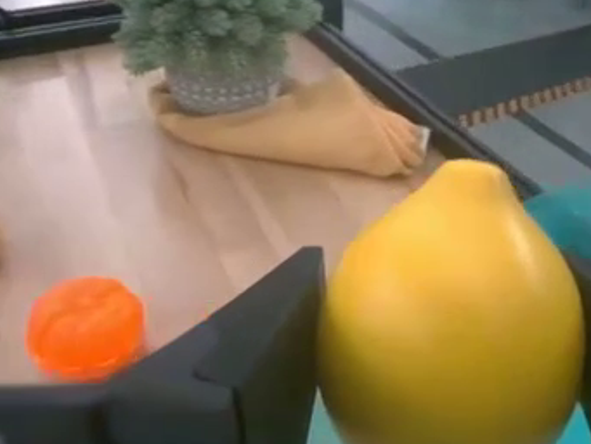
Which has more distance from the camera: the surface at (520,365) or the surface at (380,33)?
The surface at (380,33)
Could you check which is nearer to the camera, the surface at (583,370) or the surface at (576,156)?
The surface at (583,370)
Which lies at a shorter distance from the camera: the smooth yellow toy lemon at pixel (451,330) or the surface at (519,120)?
The smooth yellow toy lemon at pixel (451,330)
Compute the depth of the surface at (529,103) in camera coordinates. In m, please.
Approx. 2.14 metres
